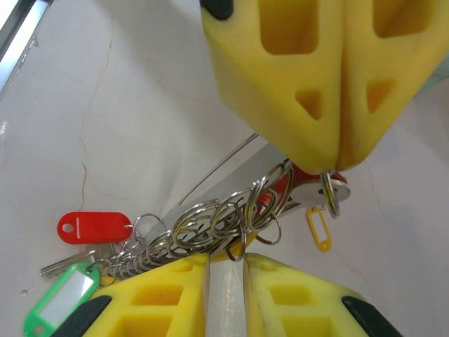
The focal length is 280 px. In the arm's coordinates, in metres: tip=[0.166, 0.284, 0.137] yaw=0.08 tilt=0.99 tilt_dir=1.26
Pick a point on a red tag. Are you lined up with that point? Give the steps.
Red tag: at (78, 227)
Spot straight below the gripper: (224, 267)
Gap right in the image ≈ -0.044 m
Gap up in the image ≈ 0.029 m
Image right, in the arm's axes = (cos(yaw), sin(yaw)) = (cos(0.08), sin(0.08)) = (0.997, 0.080)
Image up, in the arm's axes = (-sin(yaw), cos(yaw)) = (-0.080, 0.997)
Move = gap right × image right + gap up × image up = -0.044 × (0.997, 0.080) + 0.029 × (-0.080, 0.997) = (-0.046, 0.025) m
New position = tip + move = (0.166, 0.284) + (-0.046, 0.025) = (0.120, 0.309) m
Length of the move = √((-0.046)² + 0.025²) = 0.052 m
Lined up (within 0.02 m)? 0.052 ≥ 0.02, so no
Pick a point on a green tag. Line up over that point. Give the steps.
Green tag: at (77, 284)
Spot straight below the gripper: (224, 267)
Gap right in the image ≈ -0.037 m
Gap up in the image ≈ -0.004 m
Image right, in the arm's axes = (cos(yaw), sin(yaw)) = (cos(0.08), sin(0.08)) = (0.997, 0.080)
Image up, in the arm's axes = (-sin(yaw), cos(yaw)) = (-0.080, 0.997)
Move = gap right × image right + gap up × image up = -0.037 × (0.997, 0.080) + (-0.004) × (-0.080, 0.997) = (-0.037, -0.007) m
New position = tip + move = (0.166, 0.284) + (-0.037, -0.007) = (0.129, 0.277) m
Length of the move = √((-0.037)² + (-0.007)²) = 0.038 m
Already lined up (within 0.02 m)? 0.038 ≥ 0.02, so no
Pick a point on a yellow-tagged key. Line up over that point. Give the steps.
Yellow-tagged key: at (316, 219)
Spot straight below the gripper: (224, 267)
Gap right in the image ≈ 0.181 m
Gap up in the image ≈ 0.065 m
Image right, in the arm's axes = (cos(yaw), sin(yaw)) = (cos(0.08), sin(0.08)) = (0.997, 0.080)
Image up, in the arm's axes = (-sin(yaw), cos(yaw)) = (-0.080, 0.997)
Move = gap right × image right + gap up × image up = 0.181 × (0.997, 0.080) + 0.065 × (-0.080, 0.997) = (0.175, 0.079) m
New position = tip + move = (0.166, 0.284) + (0.175, 0.079) = (0.341, 0.363) m
Length of the move = √(0.175² + 0.079²) = 0.192 m
Already lined up (within 0.02 m)? 0.192 ≥ 0.02, so no
